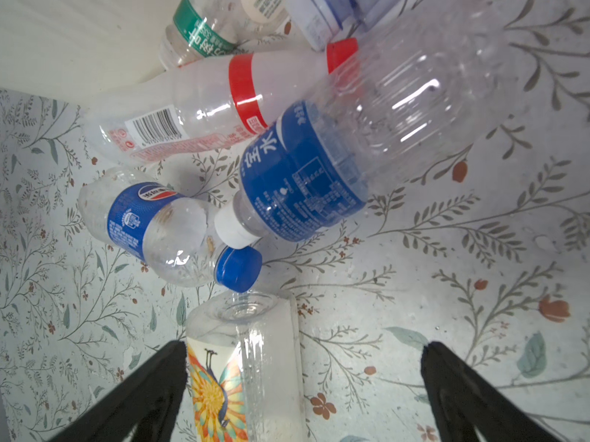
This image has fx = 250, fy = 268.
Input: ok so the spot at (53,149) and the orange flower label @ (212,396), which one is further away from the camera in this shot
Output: spot at (53,149)
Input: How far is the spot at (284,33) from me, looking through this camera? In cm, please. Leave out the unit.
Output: 18.1
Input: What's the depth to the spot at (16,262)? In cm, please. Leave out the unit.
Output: 41.8
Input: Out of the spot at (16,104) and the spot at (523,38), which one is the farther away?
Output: spot at (16,104)
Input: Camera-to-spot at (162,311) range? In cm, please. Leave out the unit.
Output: 26.2
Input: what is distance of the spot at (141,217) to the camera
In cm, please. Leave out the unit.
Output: 17.9
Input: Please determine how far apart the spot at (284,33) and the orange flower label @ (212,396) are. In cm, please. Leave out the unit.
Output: 22.8
